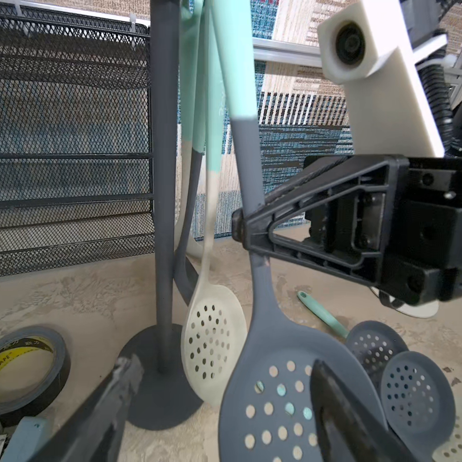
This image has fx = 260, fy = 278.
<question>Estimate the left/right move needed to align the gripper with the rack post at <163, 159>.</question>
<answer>left 0.05 metres</answer>
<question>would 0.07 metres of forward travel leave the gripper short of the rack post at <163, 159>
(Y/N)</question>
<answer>Y</answer>
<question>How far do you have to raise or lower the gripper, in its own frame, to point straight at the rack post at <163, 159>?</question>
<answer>up 0.04 metres</answer>
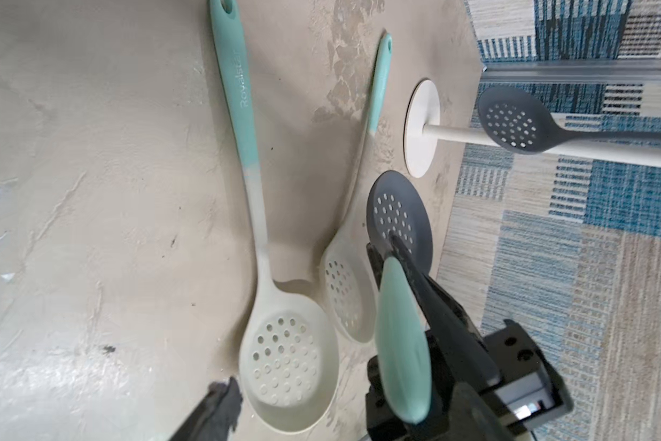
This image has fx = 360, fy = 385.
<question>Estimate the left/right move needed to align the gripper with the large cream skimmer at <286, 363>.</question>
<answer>left 0.05 metres</answer>
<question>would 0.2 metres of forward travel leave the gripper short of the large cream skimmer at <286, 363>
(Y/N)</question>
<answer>N</answer>
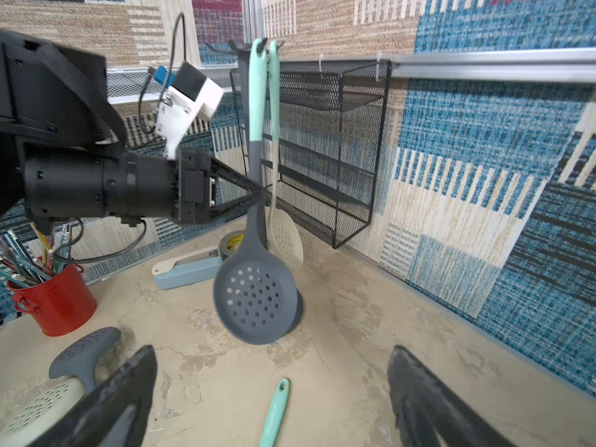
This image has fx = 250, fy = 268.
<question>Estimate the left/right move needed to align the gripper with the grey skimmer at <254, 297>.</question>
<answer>left 0.03 metres</answer>
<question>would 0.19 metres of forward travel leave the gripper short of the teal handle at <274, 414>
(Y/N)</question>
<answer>N</answer>
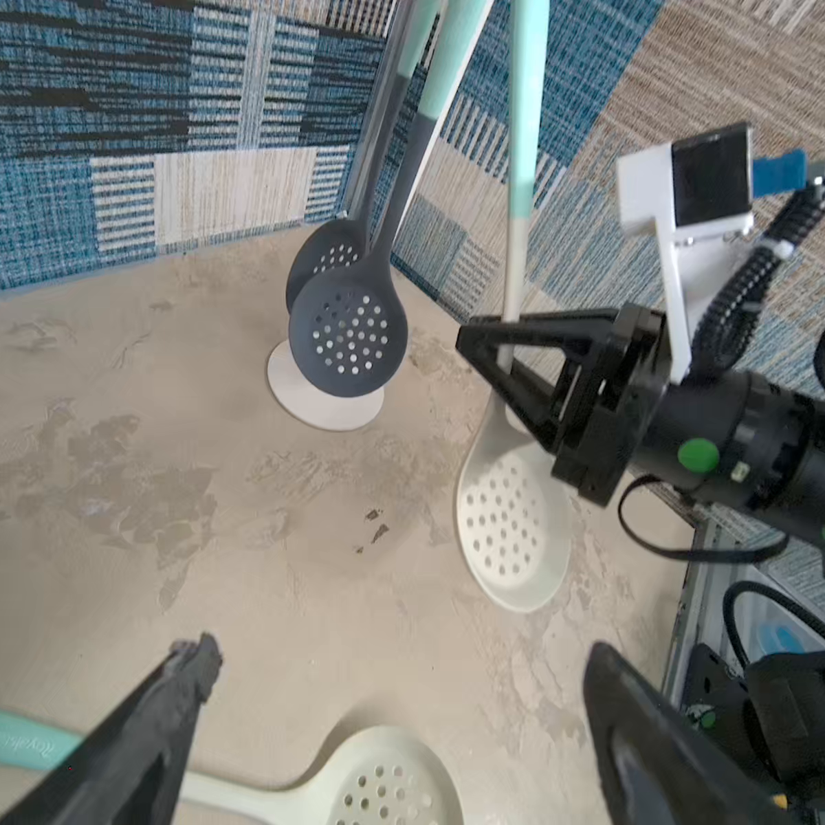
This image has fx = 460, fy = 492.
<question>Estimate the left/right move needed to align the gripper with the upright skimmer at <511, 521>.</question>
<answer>right 0.07 metres</answer>
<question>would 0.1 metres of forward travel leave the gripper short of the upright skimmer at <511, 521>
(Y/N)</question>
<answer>Y</answer>
